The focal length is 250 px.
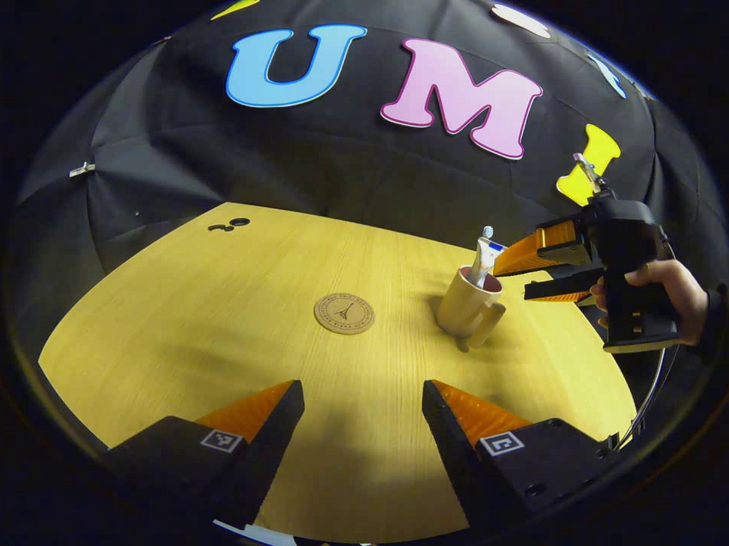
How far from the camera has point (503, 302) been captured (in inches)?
17.93

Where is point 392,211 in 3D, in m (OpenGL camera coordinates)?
(0.074, 0.182, -0.615)

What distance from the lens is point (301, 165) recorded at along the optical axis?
0.539 m

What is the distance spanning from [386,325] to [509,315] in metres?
0.265

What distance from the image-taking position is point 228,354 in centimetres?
24.3

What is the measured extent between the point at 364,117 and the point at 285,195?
0.309 meters

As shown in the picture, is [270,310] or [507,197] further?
[507,197]

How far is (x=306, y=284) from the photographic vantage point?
39.1 centimetres

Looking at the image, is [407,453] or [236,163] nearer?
[407,453]

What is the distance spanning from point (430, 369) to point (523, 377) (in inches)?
6.52

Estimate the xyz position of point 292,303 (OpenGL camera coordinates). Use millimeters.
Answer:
(-106, -51, -345)

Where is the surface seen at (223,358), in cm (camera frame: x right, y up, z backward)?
(-16.7, -11.3, -23.6)

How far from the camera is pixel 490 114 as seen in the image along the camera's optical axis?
15.21 inches

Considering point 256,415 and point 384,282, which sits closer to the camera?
point 256,415

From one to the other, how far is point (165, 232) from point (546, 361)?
98.4 centimetres

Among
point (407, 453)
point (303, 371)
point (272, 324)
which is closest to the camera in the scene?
point (407, 453)

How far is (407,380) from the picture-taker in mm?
267

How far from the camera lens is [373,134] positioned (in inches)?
18.50

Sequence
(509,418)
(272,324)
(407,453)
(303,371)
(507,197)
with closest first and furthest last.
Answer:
(509,418), (407,453), (303,371), (272,324), (507,197)

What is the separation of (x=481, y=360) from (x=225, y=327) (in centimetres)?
36.5

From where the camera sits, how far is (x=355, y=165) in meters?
0.533

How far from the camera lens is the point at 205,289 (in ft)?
1.060

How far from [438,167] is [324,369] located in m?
0.533
